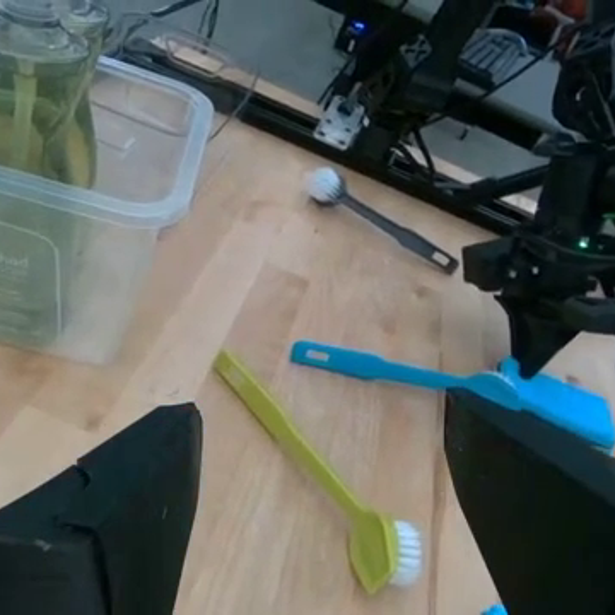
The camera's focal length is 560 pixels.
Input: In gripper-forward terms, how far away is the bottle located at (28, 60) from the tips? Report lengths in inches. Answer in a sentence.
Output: The along-axis distance from the fingertips to the bottle located at (28, 60) works out to 7.6 in.
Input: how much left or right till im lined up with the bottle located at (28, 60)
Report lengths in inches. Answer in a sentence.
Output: Compared with the fingertips, the bottle located at (28, 60) sits off to the side by 4.9 in to the left.
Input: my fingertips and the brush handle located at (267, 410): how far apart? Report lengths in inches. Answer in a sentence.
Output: Measured at the fingertips, my distance to the brush handle located at (267, 410) is 11.4 in.
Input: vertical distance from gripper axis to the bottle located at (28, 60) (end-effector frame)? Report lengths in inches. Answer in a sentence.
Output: Seen from the wrist camera, the bottle located at (28, 60) sits off the gripper axis vertically, at 3.1 in up.
